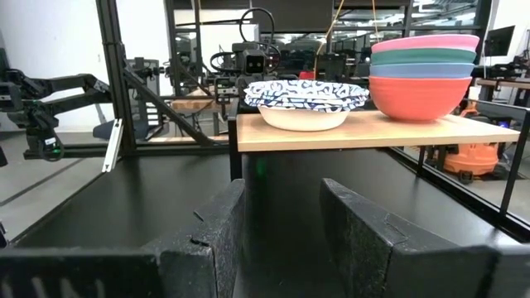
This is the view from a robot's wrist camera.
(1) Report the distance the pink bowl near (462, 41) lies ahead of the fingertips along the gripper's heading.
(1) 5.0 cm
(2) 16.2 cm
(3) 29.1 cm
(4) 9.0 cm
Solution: (3) 29.1 cm
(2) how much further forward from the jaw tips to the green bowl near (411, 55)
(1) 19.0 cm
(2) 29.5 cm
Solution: (2) 29.5 cm
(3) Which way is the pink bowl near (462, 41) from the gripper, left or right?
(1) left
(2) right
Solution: (2) right
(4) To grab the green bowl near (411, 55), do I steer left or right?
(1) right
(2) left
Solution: (1) right
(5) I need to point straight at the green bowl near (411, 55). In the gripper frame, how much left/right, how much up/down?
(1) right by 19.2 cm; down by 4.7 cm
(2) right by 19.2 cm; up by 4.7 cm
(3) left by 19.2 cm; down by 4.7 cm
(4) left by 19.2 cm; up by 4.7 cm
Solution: (2) right by 19.2 cm; up by 4.7 cm
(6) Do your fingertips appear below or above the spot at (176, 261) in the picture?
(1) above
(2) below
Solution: (1) above
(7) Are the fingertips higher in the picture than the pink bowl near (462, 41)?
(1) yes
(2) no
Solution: (2) no
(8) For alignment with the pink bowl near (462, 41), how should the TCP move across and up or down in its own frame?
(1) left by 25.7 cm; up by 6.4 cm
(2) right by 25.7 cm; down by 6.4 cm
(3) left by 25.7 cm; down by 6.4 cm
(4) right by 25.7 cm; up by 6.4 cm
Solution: (4) right by 25.7 cm; up by 6.4 cm
